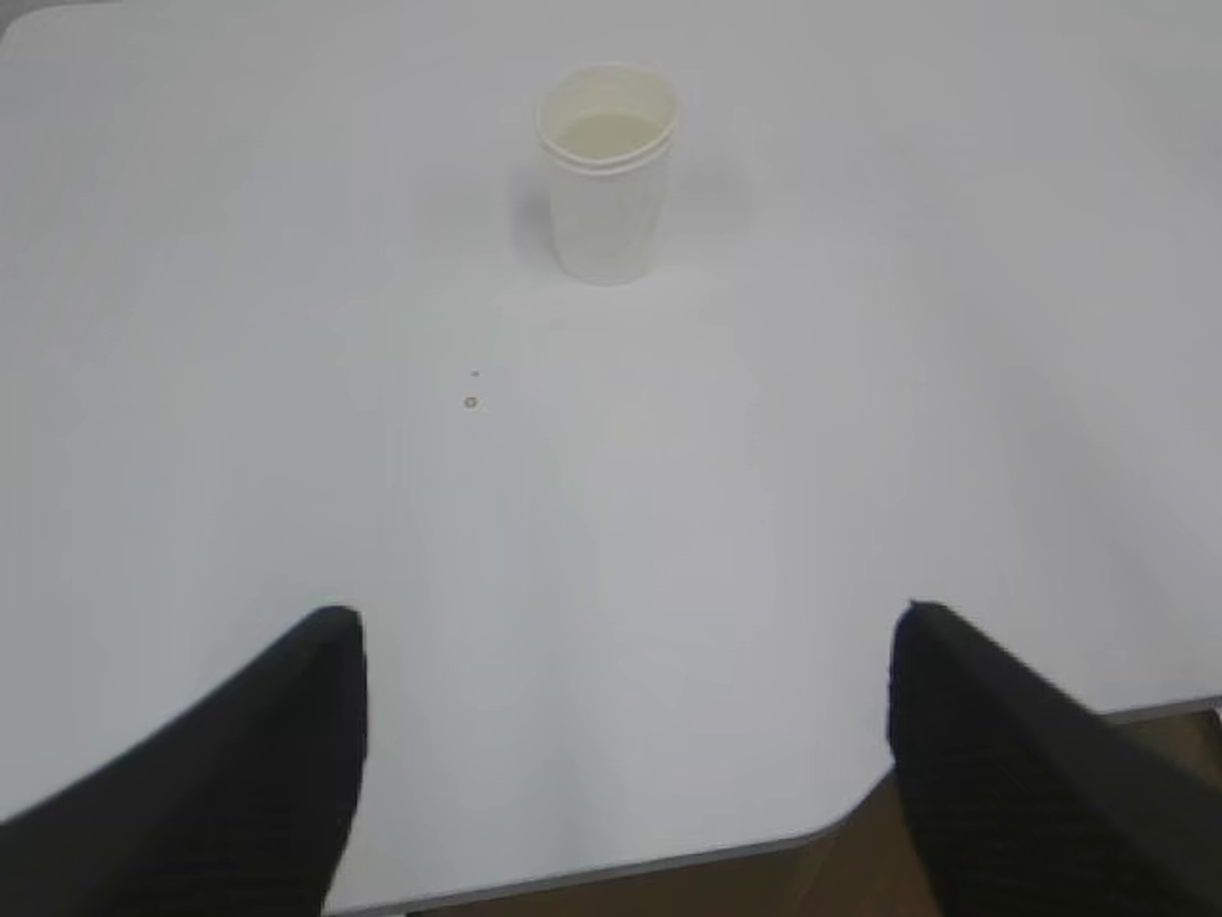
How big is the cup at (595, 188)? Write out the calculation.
Actual size ≈ 10.6 cm
Endpoints: (583, 280), (613, 66)
Apparent size = √((613 - 583)² + (280 - 66)²) = 216 px
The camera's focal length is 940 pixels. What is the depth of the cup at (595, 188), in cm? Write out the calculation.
Distance = focal length × actual size / apparent size = 940 × 10.6 / 216 = 46.1 cm
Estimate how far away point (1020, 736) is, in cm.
8.4
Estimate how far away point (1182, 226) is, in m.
0.526
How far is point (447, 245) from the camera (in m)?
0.513
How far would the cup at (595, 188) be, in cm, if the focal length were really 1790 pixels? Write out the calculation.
Distance = focal length × actual size / apparent size = 1790 × 10.6 / 216 = 87.8 cm
